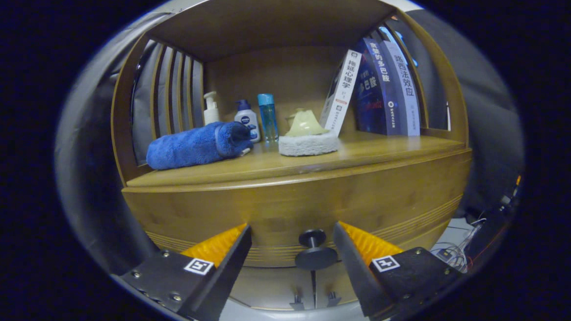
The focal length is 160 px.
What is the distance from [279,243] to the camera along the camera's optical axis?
0.463 feet

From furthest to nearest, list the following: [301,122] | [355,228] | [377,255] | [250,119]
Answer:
[250,119] → [301,122] → [355,228] → [377,255]

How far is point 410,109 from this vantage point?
0.732 ft

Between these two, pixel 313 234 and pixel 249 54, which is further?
pixel 249 54

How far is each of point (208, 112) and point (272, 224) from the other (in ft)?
1.273

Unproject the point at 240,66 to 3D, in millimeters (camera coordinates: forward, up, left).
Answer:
(433, 361, 154)

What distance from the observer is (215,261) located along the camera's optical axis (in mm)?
74

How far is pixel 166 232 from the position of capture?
0.152 meters

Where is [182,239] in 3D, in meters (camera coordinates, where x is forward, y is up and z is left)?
(0.151, -0.116, 0.137)

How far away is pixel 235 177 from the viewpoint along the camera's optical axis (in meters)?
0.142

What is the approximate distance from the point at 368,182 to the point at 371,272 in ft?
0.297

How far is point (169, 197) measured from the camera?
0.457ft

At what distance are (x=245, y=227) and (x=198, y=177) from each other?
7.4 cm

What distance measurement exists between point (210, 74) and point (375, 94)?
1.680ft

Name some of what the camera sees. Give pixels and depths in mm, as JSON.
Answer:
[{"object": "blue cap", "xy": [243, 105], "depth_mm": 404}]

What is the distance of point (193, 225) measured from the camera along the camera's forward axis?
5.68 inches

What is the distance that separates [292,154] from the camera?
0.178 metres

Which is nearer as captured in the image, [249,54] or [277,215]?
[277,215]
